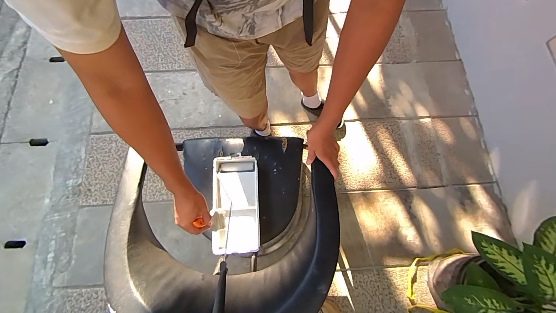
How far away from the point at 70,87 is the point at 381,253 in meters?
2.208

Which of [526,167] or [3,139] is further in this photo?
[3,139]

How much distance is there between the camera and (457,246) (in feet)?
4.142

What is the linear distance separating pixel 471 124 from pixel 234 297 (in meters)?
1.694

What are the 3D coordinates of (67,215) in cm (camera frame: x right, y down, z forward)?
(-115.8, 32.3, 128.5)

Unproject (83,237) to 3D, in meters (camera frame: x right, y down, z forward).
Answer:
(-1.037, 0.430, 1.246)

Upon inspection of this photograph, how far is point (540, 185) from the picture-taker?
115.5 cm

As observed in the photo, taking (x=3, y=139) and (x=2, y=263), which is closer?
(x=2, y=263)

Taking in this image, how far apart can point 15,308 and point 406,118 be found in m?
2.480

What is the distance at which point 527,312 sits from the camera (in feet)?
2.610

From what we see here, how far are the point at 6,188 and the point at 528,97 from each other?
3021 mm

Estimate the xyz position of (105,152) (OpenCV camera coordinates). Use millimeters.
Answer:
(-1005, -22, 1361)

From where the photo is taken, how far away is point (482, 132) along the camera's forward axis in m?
1.444

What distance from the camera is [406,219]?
4.268ft

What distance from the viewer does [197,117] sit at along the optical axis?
4.748 feet

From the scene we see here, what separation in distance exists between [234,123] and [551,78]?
158.9 cm

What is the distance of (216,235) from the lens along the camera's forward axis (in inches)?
31.96

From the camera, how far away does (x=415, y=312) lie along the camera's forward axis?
118.1 cm

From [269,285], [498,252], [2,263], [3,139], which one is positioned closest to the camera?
[269,285]

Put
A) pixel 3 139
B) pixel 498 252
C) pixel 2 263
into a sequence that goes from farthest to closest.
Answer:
pixel 3 139 → pixel 2 263 → pixel 498 252

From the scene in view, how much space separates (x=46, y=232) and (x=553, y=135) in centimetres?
267.3

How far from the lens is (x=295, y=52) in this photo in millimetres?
709
